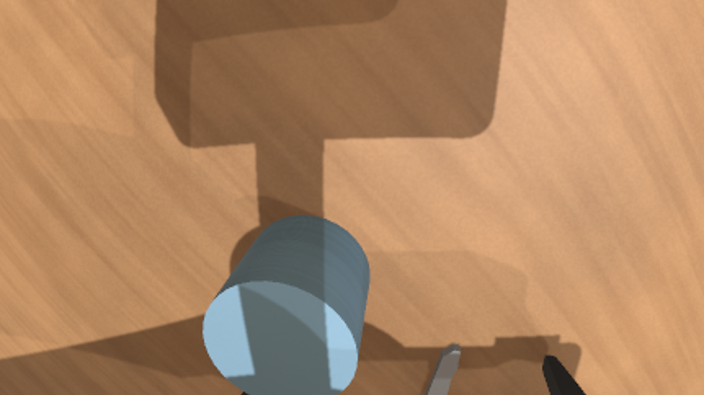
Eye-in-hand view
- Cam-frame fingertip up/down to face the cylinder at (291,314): up
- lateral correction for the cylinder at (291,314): left
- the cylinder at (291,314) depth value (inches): 3
